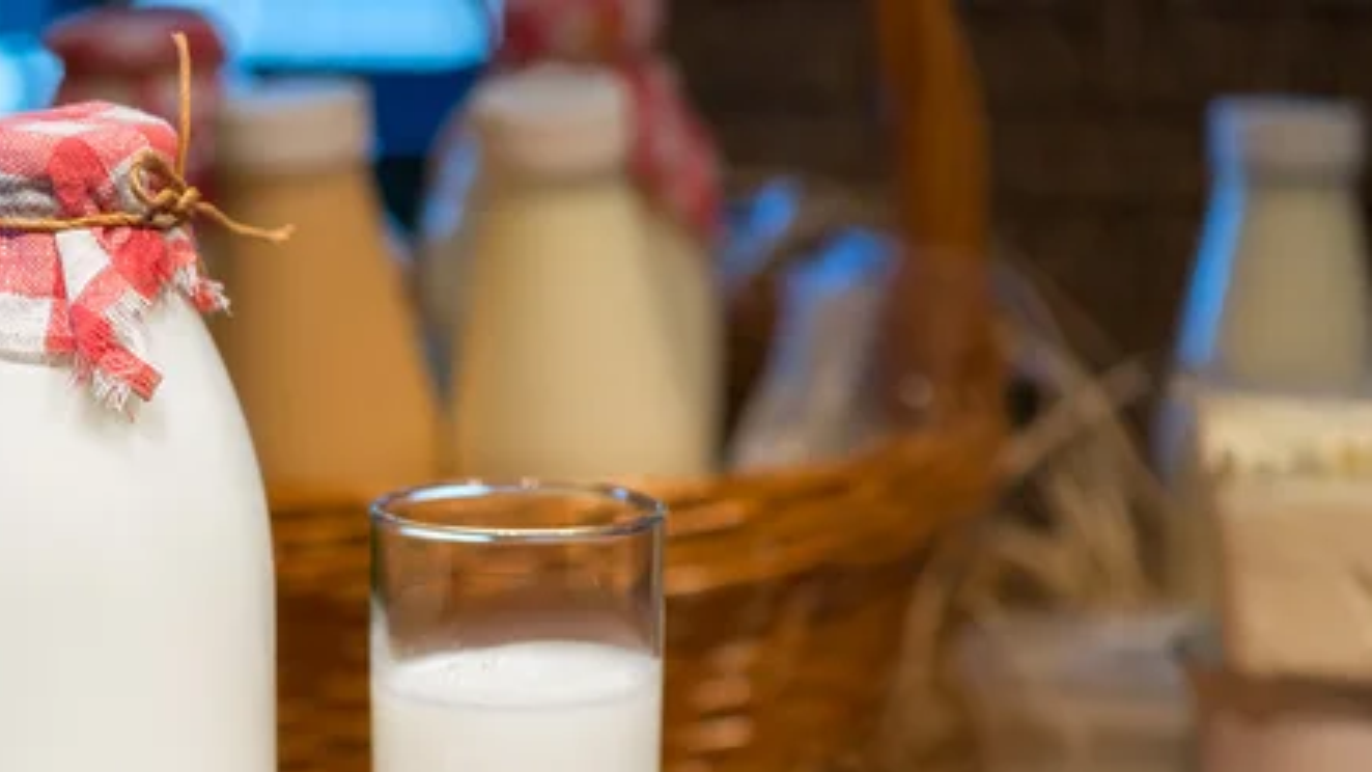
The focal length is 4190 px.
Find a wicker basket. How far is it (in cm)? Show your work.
Position in the image: (726, 633)
Opposite edges: (284, 720), (987, 496)
Span in pixels = sqrt((987 - 284)^2 + (720 - 496)^2) = 738 px
True span ≈ 20.5 cm
Depth = focal length * true span / span in pixels = 4190 * 20.5 / 738 = 116.4 cm
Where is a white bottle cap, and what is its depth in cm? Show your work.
Position in the image: (555, 119)
Opposite edges: (471, 116), (630, 126)
Span in pixels = sqrt((630 - 471)^2 + (126 - 116)^2) = 159 px
True span ≈ 4.5 cm
Depth = focal length * true span / span in pixels = 4190 * 4.5 / 159 = 118.6 cm
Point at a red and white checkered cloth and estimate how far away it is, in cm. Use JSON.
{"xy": [45, 266], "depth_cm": 84.3}
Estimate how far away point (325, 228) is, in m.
1.172
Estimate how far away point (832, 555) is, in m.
1.165
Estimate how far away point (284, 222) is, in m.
1.163
